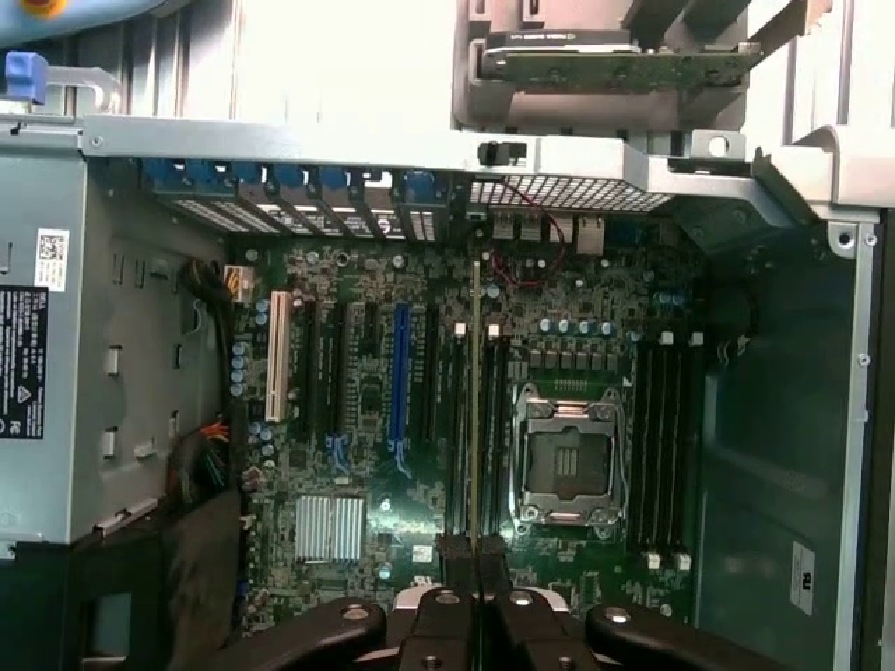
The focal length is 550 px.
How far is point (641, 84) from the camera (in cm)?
35.2
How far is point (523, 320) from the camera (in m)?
0.378
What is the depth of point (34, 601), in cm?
22.9
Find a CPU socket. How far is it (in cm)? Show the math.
Location: (567, 475)
Opposite edges: (567, 400), (567, 524)
Span in pixels = 524 − 400 = 124 px
Real span ≈ 8.5 cm
Distance from the camera = focal length × real span / span in pixels = 550 × 8.5 / 124 = 37.7 cm
